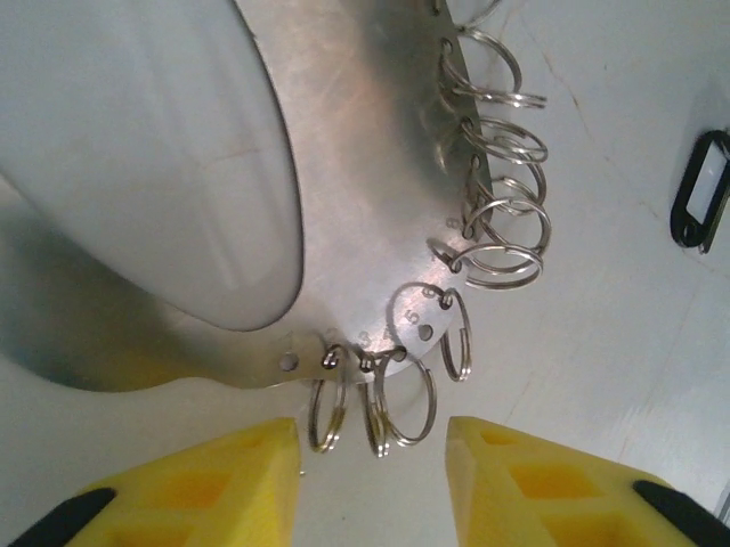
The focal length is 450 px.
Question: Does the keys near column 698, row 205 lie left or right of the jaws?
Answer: Right, I think.

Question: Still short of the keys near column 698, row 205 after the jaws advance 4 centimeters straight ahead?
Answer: yes

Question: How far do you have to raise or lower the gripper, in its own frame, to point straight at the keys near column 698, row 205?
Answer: Go 2.1 centimeters up.

